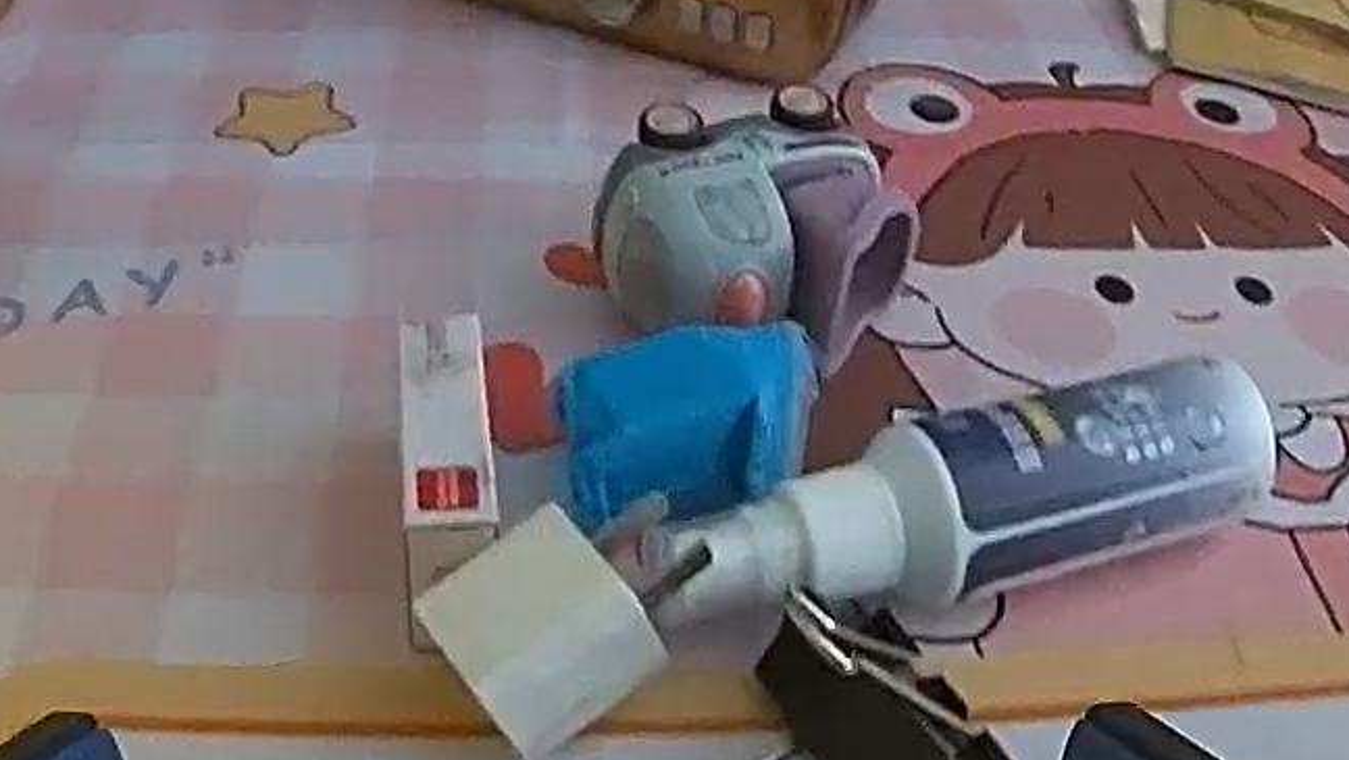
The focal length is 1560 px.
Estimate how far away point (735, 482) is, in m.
0.273
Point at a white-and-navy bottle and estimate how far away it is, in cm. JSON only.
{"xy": [1052, 477], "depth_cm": 25.5}
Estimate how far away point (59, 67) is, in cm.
41.0
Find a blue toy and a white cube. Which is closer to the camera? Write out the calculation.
Blue toy: pixel (679, 415), depth ≈ 27.1 cm
White cube: pixel (550, 646), depth ≈ 22.9 cm
Compare the depths: 22.9 < 27.1
Closer: white cube
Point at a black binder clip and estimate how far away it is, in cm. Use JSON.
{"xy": [887, 725], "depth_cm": 23.3}
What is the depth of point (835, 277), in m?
0.301
